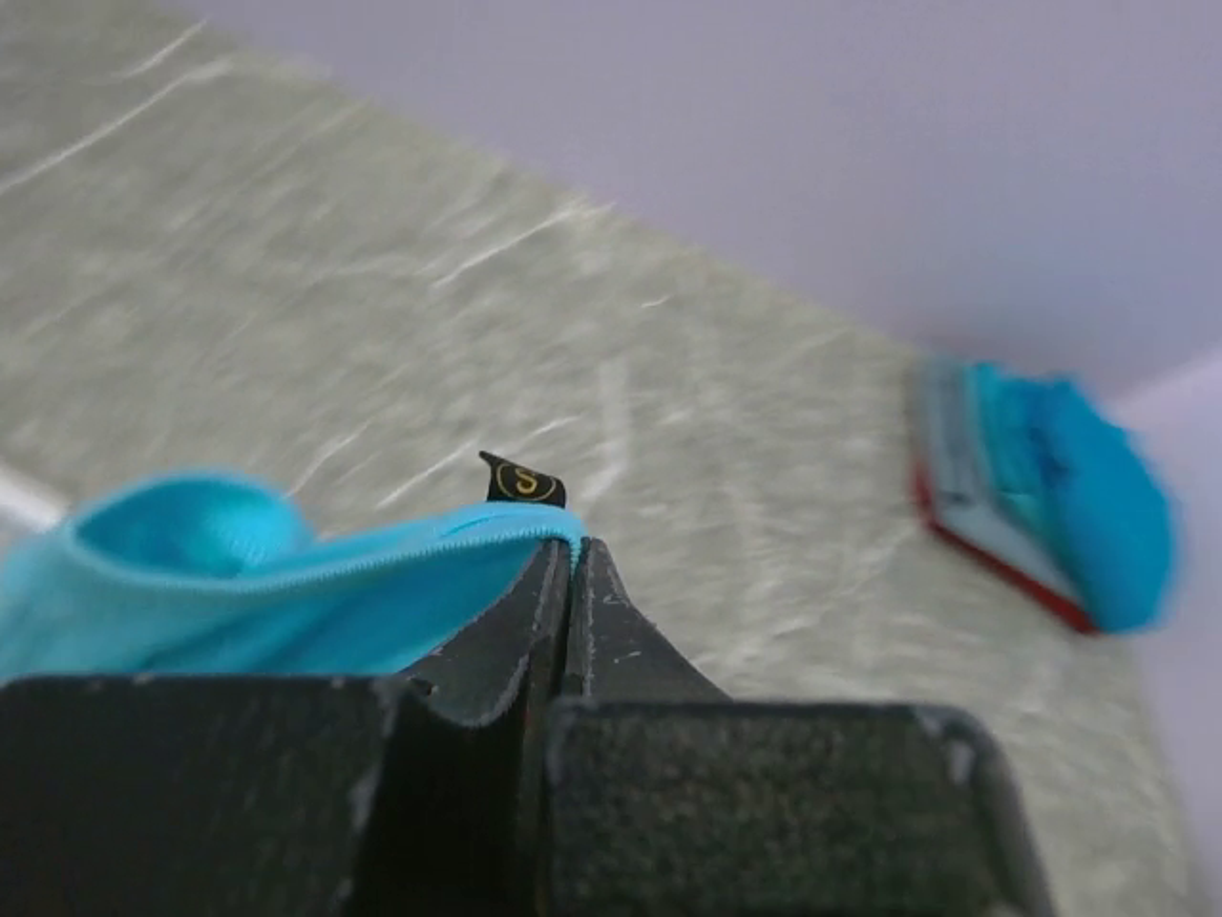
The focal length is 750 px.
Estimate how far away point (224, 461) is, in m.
0.409
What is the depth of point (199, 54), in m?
0.517
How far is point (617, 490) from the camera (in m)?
0.536
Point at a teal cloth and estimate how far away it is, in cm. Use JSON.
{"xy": [1072, 478], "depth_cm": 62.6}
